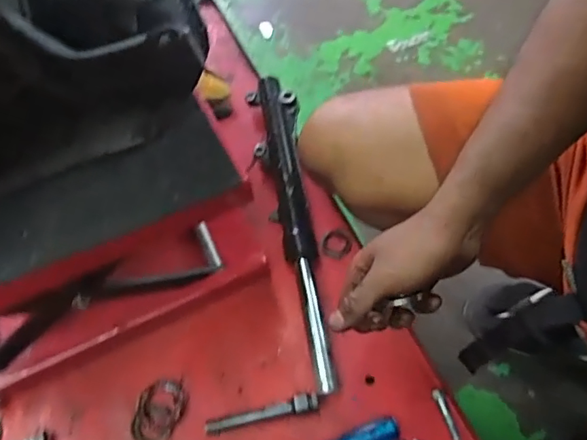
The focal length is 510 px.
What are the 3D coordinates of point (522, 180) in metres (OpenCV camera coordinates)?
(0.176, -0.030, 0.388)

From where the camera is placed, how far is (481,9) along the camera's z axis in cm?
106.9

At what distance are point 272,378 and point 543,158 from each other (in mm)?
373

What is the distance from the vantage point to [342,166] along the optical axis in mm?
565

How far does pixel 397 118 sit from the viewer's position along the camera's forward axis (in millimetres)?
541

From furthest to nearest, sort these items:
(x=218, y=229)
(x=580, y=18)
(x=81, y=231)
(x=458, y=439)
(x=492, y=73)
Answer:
(x=492, y=73)
(x=218, y=229)
(x=458, y=439)
(x=81, y=231)
(x=580, y=18)

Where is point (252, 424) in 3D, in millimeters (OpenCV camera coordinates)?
(-44, 221, 548)

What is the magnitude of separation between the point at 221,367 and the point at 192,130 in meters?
0.281

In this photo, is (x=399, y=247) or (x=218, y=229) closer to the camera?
(x=399, y=247)

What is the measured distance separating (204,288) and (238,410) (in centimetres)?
14.6

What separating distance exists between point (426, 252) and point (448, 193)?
0.159 feet

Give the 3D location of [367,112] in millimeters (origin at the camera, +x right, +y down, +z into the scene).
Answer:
(81, -119, 558)

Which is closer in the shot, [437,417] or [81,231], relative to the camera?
[81,231]

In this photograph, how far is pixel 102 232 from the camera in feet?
1.428

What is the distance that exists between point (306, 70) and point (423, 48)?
23.9 centimetres

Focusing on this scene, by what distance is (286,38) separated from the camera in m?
1.032

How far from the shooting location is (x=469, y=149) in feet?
1.254

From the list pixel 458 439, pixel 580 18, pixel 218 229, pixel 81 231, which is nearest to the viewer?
pixel 580 18

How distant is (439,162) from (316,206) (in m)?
0.199

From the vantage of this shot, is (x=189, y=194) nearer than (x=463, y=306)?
Yes

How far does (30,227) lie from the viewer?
432 mm

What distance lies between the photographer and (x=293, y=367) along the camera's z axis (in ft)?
1.941

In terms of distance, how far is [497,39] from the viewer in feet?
3.350
